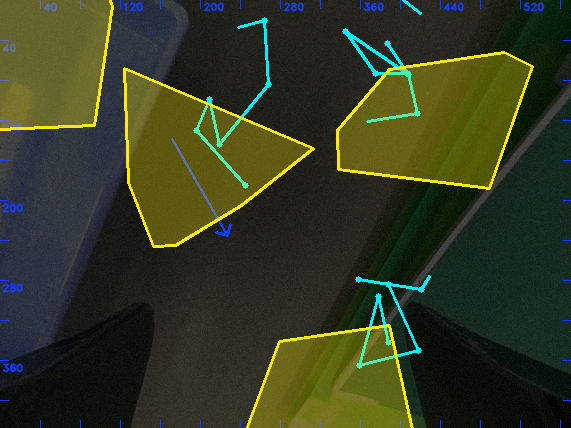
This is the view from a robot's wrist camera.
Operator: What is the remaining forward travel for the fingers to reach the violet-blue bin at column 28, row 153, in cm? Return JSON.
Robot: {"estimate_cm": 4.1}
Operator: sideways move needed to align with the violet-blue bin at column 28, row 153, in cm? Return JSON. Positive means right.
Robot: {"right_cm": -8.7}
